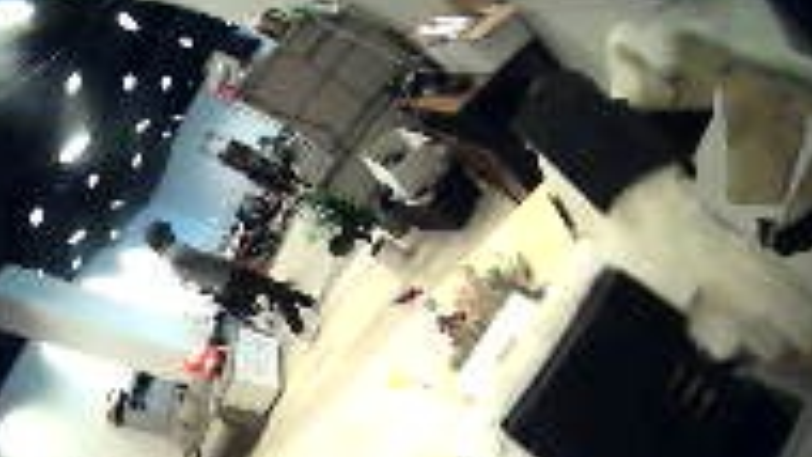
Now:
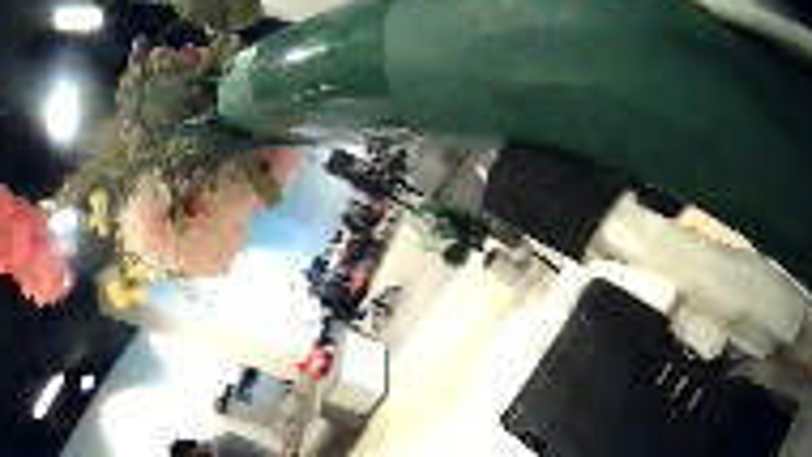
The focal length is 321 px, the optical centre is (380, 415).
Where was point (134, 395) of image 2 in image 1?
[26, 414]
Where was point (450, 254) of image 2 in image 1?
[336, 245]
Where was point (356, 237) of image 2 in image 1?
[250, 231]
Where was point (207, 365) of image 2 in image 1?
[100, 374]
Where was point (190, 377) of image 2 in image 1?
[83, 389]
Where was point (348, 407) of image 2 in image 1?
[244, 407]
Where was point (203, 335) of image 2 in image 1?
[94, 341]
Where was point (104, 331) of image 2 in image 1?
out of view
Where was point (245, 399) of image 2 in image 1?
[140, 407]
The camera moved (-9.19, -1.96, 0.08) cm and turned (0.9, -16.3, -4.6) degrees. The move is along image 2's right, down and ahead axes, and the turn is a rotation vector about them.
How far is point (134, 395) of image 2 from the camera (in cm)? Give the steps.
In image 1: (26, 414)
Lens distortion: too large to triangulate
Estimated depth ≈ 381.7 cm
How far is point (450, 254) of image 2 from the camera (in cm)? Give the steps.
In image 1: (336, 245)
Lens distortion: too large to triangulate
Estimated depth ≈ 176.3 cm
